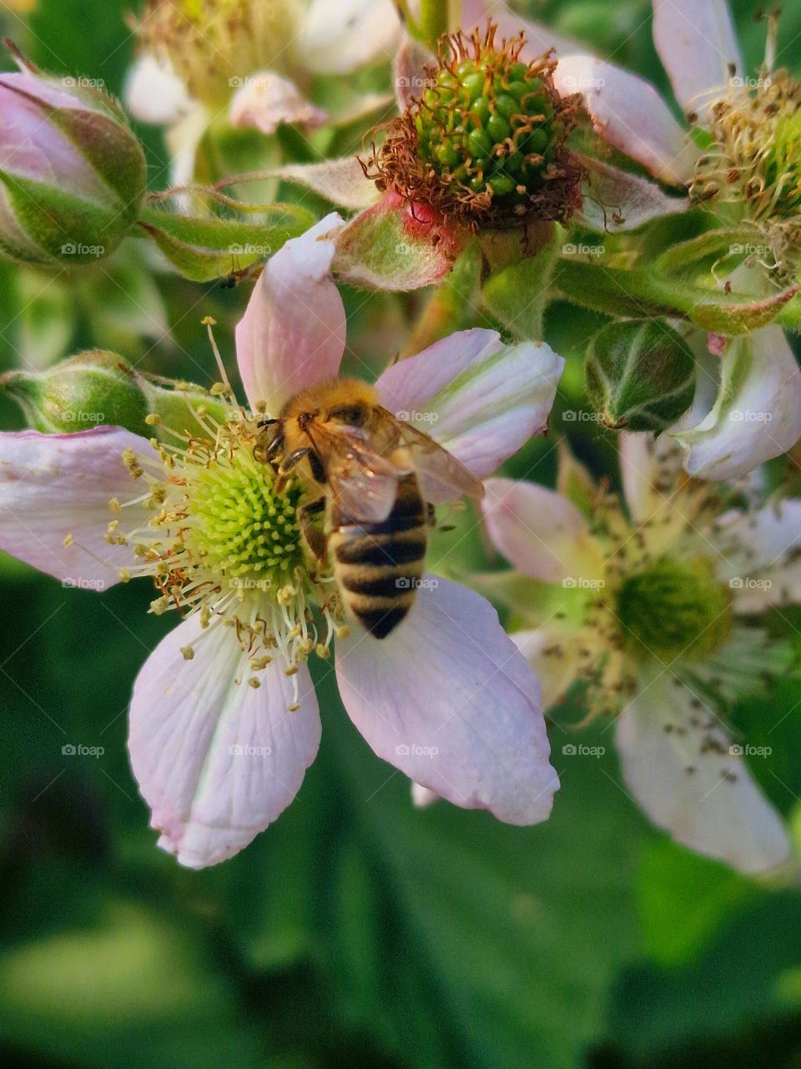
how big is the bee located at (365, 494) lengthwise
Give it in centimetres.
about 1.2 cm
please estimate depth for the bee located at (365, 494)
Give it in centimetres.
about 9.0 cm
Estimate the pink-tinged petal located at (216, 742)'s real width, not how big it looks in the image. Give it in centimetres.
about 1.0 cm
